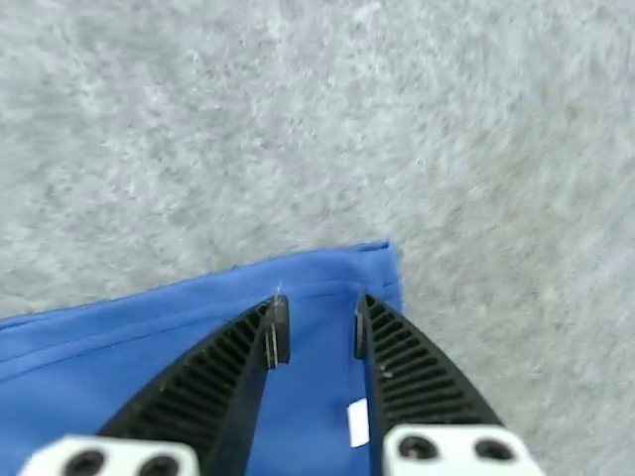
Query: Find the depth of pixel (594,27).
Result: 156 millimetres.
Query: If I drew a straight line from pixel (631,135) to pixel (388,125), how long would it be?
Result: 95 millimetres.
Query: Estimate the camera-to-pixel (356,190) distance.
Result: 159 millimetres.
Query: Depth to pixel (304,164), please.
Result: 154 millimetres.
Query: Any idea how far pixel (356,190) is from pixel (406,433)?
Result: 97 millimetres.
